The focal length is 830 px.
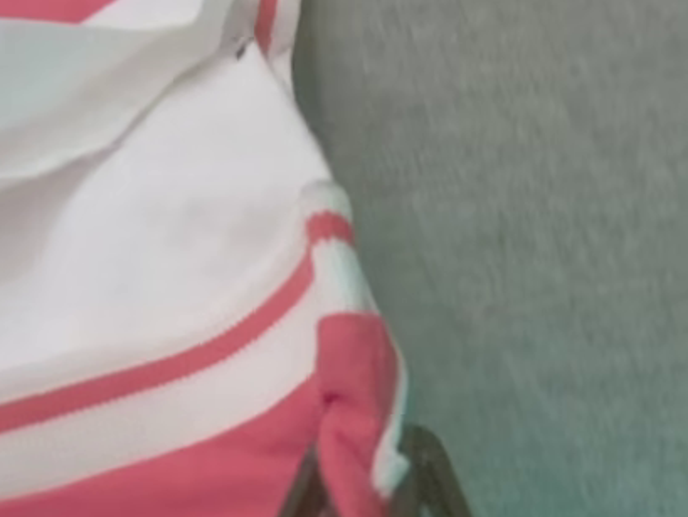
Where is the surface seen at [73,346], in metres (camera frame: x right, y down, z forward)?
(-0.047, 0.015, 0.144)

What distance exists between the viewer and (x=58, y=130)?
16.1 centimetres

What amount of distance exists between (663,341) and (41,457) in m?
0.107

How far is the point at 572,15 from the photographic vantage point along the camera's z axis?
0.580 feet

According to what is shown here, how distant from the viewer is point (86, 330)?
146 mm

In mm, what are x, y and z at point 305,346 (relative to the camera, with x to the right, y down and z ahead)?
(-6, 14, 132)

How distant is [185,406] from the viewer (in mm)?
134

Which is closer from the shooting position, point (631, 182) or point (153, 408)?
point (153, 408)

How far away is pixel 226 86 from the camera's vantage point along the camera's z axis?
0.162 meters

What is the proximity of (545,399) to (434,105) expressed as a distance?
2.54 inches

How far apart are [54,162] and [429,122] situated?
72mm

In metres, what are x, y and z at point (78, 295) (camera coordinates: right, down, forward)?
(-0.047, 0.007, 0.150)

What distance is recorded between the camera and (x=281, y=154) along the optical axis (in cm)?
15.1

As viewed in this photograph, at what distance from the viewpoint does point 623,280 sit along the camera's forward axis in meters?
0.147

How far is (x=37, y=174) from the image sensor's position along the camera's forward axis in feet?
0.519

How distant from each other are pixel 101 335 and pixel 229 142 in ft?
0.136

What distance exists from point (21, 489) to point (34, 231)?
0.048m

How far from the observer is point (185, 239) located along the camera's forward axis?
148 mm

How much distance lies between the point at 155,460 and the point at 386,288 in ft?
0.167
